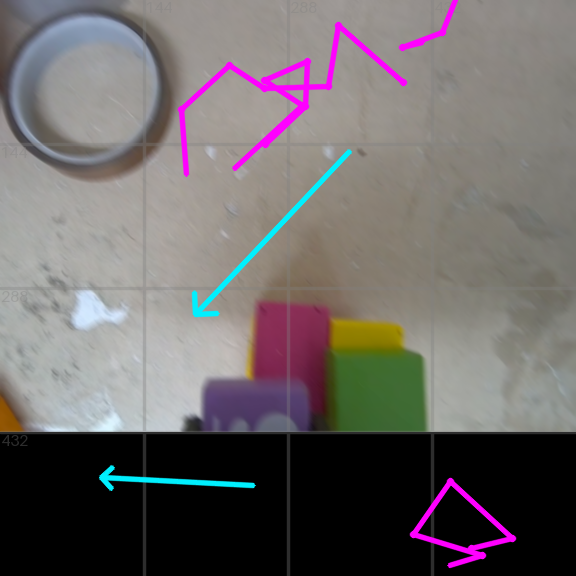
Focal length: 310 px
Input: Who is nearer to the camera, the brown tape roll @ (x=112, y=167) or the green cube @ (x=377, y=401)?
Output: The green cube
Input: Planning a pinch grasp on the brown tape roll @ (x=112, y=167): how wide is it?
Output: 0.091 m
